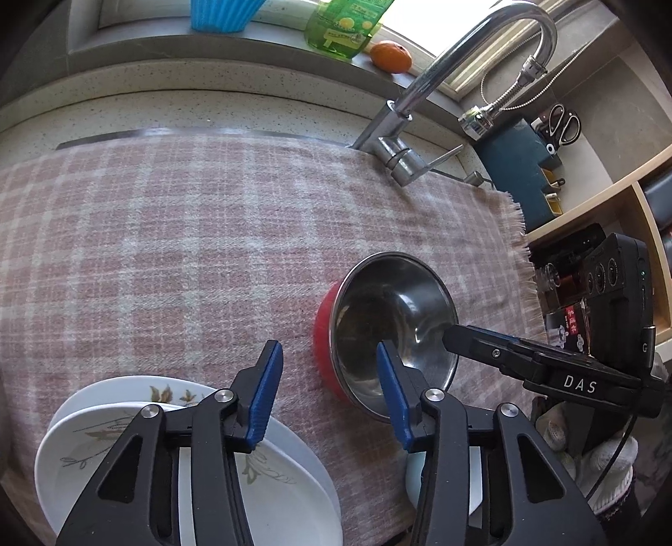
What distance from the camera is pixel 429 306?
188mm

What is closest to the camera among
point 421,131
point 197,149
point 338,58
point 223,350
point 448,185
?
point 223,350

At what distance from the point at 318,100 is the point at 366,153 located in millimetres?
149

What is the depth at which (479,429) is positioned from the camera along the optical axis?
62 mm

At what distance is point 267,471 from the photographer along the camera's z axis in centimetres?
10.9

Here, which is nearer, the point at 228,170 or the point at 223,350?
the point at 223,350

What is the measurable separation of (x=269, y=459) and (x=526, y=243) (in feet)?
1.747

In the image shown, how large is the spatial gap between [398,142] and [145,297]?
0.969 ft

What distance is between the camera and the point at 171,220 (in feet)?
0.537

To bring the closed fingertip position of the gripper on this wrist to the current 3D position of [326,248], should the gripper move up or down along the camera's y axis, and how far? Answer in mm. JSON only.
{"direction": "up", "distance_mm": 61}

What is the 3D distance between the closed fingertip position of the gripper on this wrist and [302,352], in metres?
0.055

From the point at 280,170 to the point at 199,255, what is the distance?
4.55 inches

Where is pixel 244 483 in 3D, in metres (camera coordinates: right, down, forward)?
(-0.049, 0.115, 0.106)

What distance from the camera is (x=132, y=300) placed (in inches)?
5.25

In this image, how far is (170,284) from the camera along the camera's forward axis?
150 mm

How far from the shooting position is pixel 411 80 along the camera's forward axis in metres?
0.384

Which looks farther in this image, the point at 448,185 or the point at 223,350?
the point at 448,185

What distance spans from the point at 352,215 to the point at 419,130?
346mm

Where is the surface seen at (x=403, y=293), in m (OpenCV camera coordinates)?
(0.055, 0.011, 0.190)

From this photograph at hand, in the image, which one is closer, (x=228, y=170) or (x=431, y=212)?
(x=228, y=170)

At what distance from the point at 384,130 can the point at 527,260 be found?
38.0 centimetres

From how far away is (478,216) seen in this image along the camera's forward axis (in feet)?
1.279

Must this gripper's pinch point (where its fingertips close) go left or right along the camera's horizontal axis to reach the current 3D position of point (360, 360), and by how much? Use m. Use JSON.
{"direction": "right", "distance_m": 0.022}

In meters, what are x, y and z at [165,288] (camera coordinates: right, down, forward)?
(-0.111, 0.006, 0.147)

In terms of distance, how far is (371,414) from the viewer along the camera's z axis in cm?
13.0

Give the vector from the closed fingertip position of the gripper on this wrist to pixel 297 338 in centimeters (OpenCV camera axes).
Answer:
(-2.4, 0.8, 5.0)

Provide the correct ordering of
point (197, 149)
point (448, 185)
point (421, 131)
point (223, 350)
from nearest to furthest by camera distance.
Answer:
1. point (223, 350)
2. point (197, 149)
3. point (448, 185)
4. point (421, 131)
